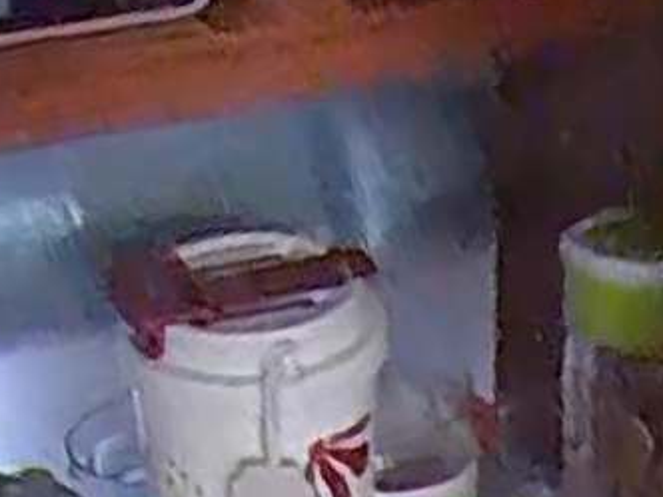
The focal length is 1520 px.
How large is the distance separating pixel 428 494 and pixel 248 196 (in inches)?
6.74

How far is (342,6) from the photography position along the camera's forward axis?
389mm

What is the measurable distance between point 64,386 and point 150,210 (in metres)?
0.09

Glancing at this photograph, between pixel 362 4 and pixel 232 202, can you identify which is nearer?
pixel 362 4

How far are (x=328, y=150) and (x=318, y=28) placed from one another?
10.47 inches

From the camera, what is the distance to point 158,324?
47.8 cm

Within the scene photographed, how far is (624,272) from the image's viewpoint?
0.51m

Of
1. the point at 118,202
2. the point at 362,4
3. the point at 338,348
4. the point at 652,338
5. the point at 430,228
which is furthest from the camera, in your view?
the point at 430,228

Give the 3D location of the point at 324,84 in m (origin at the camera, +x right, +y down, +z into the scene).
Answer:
(-0.002, -0.046, 0.430)

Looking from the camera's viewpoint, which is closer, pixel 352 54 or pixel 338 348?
pixel 352 54

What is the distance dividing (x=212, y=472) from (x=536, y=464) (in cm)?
16.7

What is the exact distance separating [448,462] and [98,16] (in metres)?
0.26

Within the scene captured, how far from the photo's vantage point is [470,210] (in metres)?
0.77

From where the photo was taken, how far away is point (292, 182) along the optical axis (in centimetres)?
67.7

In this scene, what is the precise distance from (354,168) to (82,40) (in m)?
0.31

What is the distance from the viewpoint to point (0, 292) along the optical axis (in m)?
0.67

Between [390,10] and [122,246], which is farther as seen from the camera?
[122,246]

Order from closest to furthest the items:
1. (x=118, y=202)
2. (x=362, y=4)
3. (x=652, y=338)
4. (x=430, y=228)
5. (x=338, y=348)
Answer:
(x=362, y=4) < (x=338, y=348) < (x=652, y=338) < (x=118, y=202) < (x=430, y=228)

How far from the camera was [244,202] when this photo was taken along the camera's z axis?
26.71 inches

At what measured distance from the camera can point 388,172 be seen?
0.70m

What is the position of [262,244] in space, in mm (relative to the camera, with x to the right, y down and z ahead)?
(-24, -1, 530)

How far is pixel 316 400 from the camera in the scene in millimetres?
478

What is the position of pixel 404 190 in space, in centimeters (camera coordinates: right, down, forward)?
(3.5, -2.7, 72.4)
